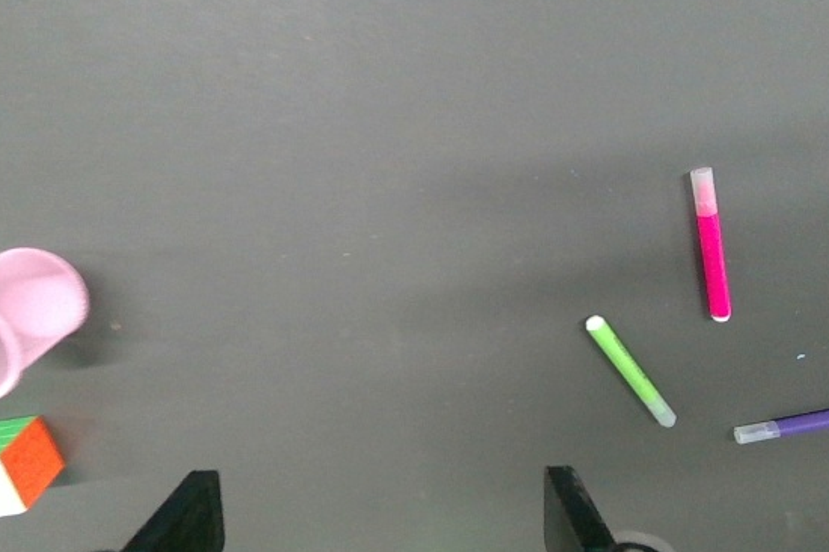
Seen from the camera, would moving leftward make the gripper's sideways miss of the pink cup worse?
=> no
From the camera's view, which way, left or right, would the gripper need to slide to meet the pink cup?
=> left
